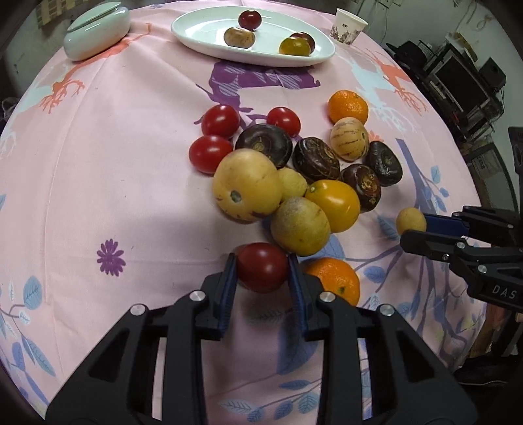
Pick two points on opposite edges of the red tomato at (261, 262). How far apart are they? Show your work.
Actual size ≈ 3.0 cm
Endpoints: (260, 242), (265, 293)
Size in the image = √((265 - 260)² + (293 - 242)²) = 51 px
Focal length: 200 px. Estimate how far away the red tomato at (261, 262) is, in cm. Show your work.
Distance from the camera = focal length · actual size / size in the image = 200 · 3.0 / 51 = 11.8 cm
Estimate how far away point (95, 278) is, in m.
0.101
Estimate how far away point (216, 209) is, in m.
0.141
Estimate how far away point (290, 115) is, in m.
0.155
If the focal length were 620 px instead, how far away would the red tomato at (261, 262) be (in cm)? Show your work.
Distance from the camera = focal length · actual size / size in the image = 620 · 3.0 / 51 = 36.5 cm
